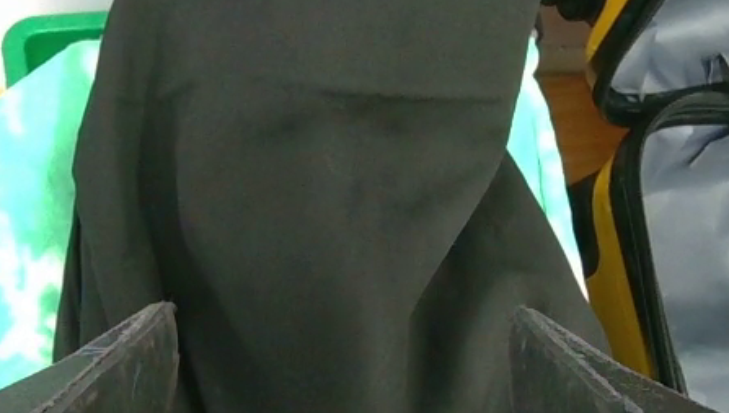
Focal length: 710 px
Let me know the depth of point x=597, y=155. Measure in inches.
19.5 in.
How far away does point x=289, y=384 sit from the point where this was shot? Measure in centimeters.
19.7 cm.
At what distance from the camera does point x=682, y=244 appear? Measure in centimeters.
48.4 cm.
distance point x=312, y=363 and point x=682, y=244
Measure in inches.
14.5 in.
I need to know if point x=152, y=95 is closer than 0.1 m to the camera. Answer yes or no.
No.
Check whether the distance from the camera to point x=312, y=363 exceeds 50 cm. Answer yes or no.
No.
